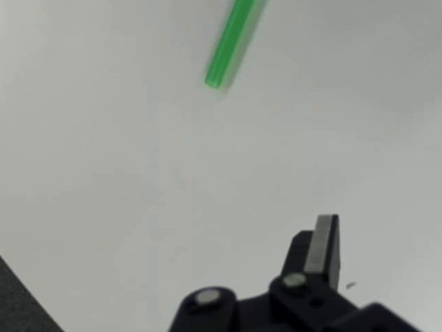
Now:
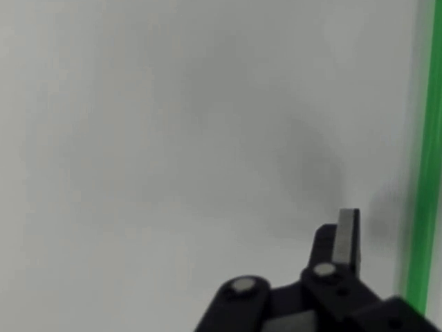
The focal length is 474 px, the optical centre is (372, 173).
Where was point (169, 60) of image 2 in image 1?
out of view
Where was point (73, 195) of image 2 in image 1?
out of view
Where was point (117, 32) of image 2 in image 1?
out of view
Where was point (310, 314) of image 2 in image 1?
on the gripper
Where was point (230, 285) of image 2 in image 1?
on the gripper
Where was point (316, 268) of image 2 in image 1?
on the gripper
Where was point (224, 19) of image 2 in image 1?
out of view
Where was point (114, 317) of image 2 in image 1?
out of view
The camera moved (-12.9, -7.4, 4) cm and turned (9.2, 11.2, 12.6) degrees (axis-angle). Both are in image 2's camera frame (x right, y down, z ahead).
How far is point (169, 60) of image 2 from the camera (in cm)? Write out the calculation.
Same point in image 1: out of view, so can't triangulate
Depth ≈ 15.1 cm
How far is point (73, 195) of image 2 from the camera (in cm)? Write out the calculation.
Same point in image 1: out of view, so can't triangulate
Depth ≈ 15.9 cm
